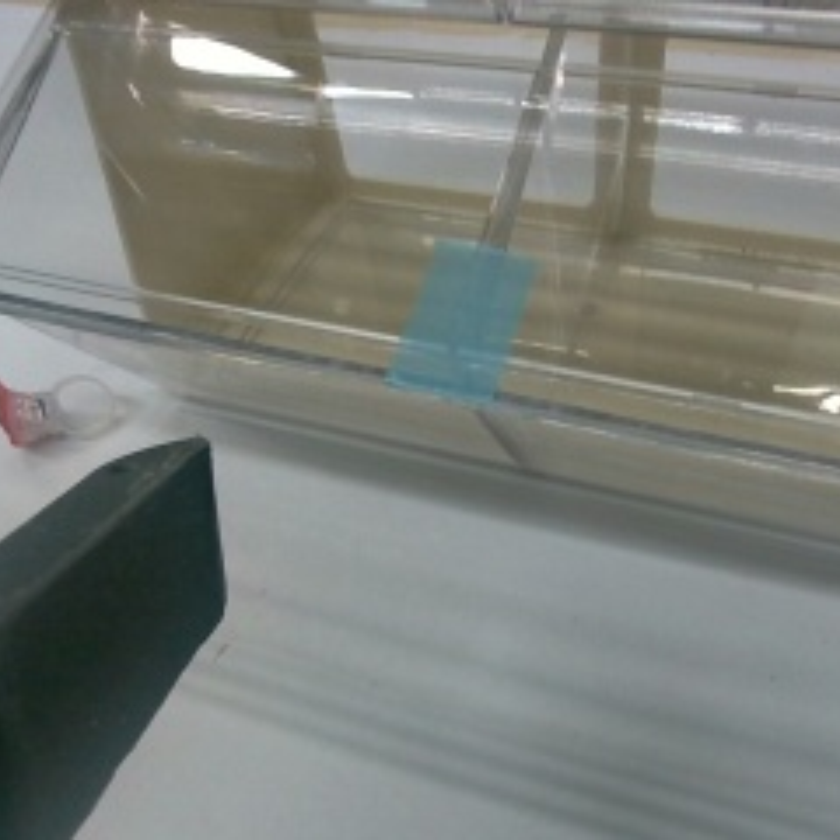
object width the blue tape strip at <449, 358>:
1.8 centimetres
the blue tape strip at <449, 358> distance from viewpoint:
13.7 centimetres
